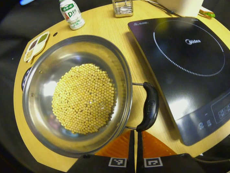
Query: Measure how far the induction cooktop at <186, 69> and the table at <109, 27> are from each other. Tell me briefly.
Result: Looks like 11.7 inches.
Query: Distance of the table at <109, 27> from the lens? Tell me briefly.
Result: I'd estimate 12.2 inches.
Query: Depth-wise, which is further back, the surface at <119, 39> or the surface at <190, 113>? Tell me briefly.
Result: The surface at <119, 39> is more distant.
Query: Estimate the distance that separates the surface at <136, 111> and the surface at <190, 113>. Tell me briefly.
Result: The distance is about 4.2 inches.
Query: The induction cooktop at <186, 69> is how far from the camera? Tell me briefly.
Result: The induction cooktop at <186, 69> sits about 6.2 inches away.
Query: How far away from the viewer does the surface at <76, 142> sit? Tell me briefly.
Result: 7.0 inches from the camera.
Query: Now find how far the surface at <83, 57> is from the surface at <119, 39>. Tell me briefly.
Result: 4.7 inches or so.
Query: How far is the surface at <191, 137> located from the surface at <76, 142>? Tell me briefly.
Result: roughly 8.7 inches
